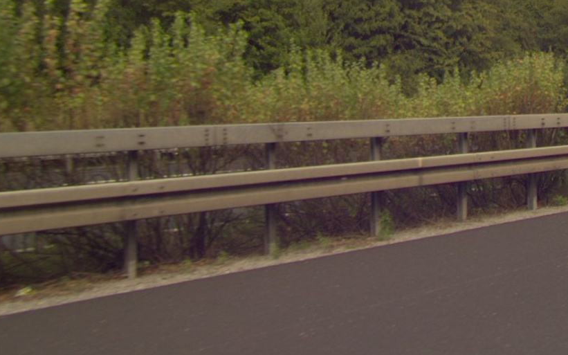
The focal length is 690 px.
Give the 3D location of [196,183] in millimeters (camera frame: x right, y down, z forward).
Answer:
(-724, 40, 6234)

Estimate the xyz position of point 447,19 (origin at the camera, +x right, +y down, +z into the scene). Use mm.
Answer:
(8633, -8031, 35210)

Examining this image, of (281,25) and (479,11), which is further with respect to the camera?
(479,11)

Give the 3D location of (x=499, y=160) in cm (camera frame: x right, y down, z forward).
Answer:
(263, -17, 816)

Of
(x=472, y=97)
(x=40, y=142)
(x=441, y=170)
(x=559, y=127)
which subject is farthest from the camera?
(x=559, y=127)

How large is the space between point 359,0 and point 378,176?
27204 mm

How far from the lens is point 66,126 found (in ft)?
20.6

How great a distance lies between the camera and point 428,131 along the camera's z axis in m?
7.72

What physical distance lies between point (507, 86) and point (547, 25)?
132ft

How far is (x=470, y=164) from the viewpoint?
7.90 m

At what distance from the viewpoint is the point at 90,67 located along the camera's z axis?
6.46m

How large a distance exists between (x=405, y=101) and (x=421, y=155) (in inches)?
43.3

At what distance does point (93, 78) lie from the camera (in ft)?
20.5

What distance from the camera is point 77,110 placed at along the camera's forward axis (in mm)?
7145

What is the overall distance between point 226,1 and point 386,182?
24328 millimetres

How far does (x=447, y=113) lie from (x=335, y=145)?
1.70 metres

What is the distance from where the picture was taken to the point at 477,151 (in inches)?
349

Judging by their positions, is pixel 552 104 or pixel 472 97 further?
pixel 552 104

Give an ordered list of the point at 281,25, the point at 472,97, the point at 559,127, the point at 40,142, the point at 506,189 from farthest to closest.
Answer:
the point at 281,25
the point at 559,127
the point at 506,189
the point at 472,97
the point at 40,142

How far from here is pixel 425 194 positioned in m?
10.5

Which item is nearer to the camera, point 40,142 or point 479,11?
point 40,142

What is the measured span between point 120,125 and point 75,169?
628 mm

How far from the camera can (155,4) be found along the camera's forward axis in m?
28.3
